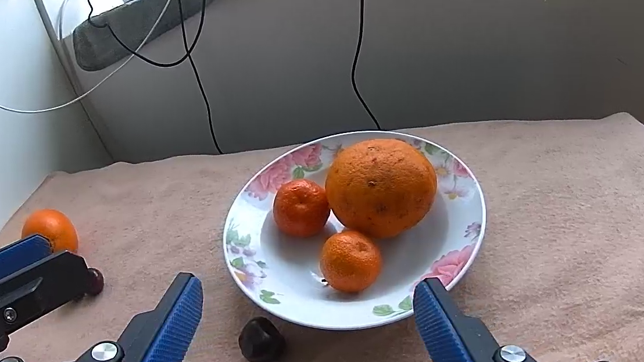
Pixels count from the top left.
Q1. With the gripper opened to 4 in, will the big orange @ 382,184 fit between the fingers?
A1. yes

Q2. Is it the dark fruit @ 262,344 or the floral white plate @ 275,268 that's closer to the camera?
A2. the dark fruit

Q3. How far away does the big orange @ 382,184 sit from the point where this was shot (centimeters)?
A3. 20.9 cm

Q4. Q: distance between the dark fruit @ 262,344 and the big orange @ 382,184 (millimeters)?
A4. 116 mm

